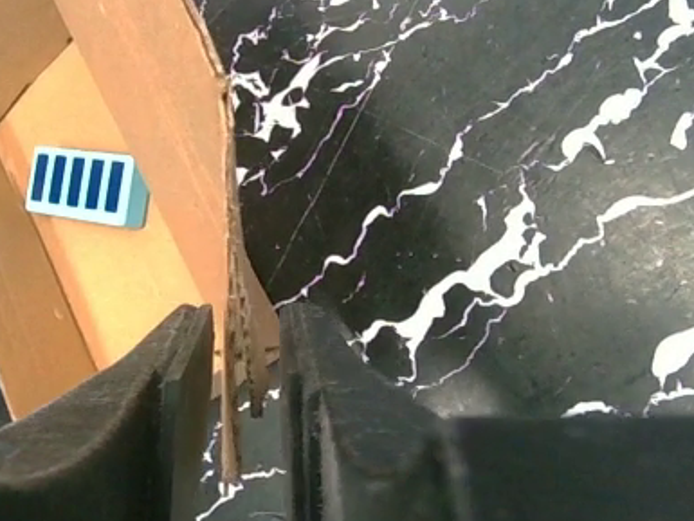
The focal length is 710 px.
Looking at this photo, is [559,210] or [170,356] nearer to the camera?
[170,356]

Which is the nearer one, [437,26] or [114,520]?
[114,520]

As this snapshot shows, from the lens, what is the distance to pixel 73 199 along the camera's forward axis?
0.29 meters

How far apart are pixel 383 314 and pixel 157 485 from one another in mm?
178

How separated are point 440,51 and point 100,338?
18.0 centimetres

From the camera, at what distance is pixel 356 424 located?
8.2 centimetres

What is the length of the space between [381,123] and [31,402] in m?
0.17

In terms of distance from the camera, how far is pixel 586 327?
227mm

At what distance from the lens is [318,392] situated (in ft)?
0.31

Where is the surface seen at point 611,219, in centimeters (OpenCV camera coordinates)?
(8.1, -1.3, 22.7)

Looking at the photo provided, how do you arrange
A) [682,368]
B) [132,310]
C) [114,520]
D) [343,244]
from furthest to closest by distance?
[132,310]
[343,244]
[682,368]
[114,520]

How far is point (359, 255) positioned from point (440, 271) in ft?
0.10

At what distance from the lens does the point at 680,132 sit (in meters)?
0.22

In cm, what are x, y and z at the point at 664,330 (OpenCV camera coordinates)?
(9.3, 2.1, 21.9)

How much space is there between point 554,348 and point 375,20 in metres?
0.13

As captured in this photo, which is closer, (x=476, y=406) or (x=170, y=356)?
(x=170, y=356)

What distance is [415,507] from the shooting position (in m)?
0.04

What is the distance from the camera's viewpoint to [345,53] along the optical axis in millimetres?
266

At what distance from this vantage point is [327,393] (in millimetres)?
93

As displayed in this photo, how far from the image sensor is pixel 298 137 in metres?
0.27

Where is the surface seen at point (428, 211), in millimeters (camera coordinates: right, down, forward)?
(28, -17, 249)

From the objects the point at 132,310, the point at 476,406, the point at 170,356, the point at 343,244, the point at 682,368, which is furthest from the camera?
the point at 132,310

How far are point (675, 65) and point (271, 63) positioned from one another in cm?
14.2
